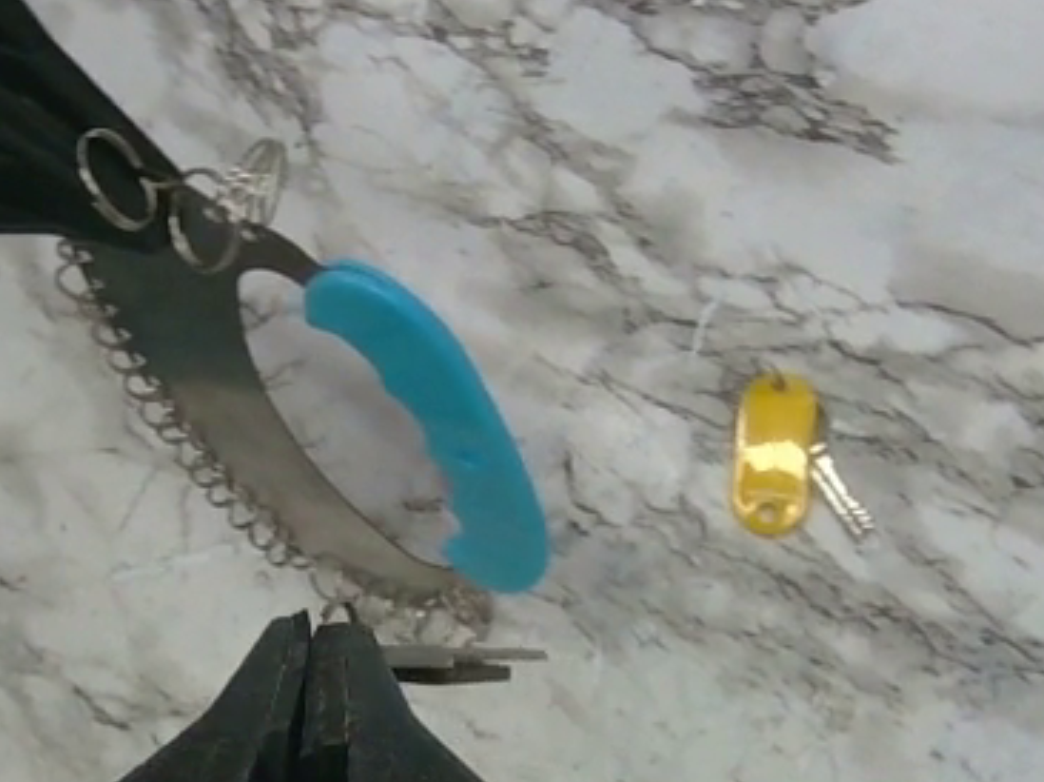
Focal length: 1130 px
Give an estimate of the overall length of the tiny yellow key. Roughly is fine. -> The span of the tiny yellow key along its longest direction is 2 inches.
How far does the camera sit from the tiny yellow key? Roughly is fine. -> In this image, the depth of the tiny yellow key is roughly 13 inches.
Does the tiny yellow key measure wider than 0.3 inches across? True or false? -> True.
